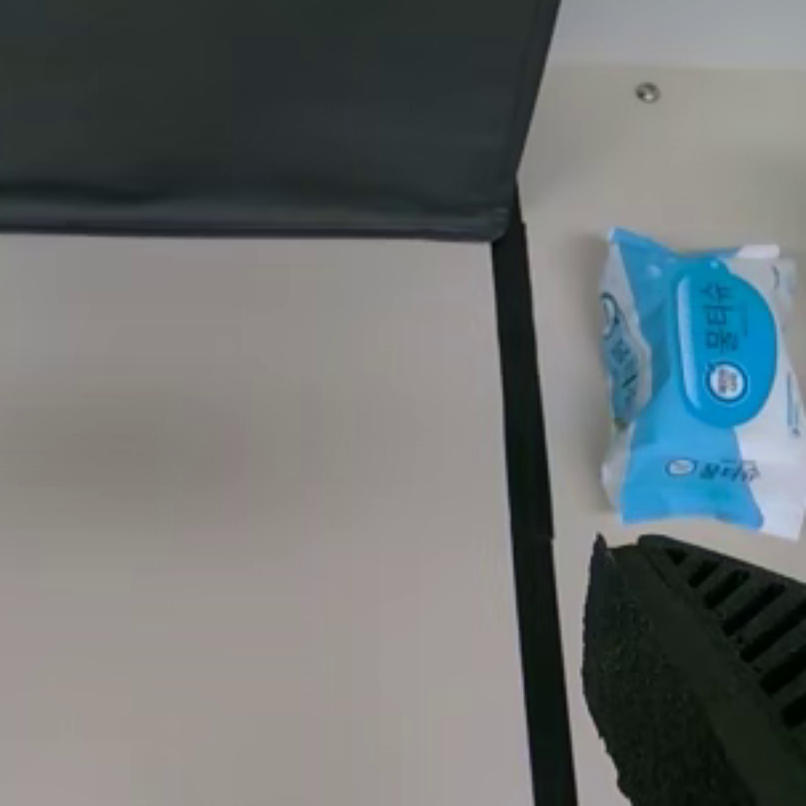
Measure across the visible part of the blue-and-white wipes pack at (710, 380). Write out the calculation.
Real size ≈ 12.1 cm
Edge pixels: (710, 254), (710, 517)
Size in the image = 517 − 254 = 263 px
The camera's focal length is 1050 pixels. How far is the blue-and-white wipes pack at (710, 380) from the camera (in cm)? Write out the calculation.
Distance from the camera = focal length × real size / size in the image = 1050 × 12.1 / 263 = 48.3 cm
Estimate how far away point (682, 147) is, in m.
0.57
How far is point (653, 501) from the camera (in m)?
0.45
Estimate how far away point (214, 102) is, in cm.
47.1
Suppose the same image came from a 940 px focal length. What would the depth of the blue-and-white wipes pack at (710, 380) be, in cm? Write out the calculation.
Distance from the camera = focal length × real size / size in the image = 940 × 12.1 / 263 = 43.2 cm
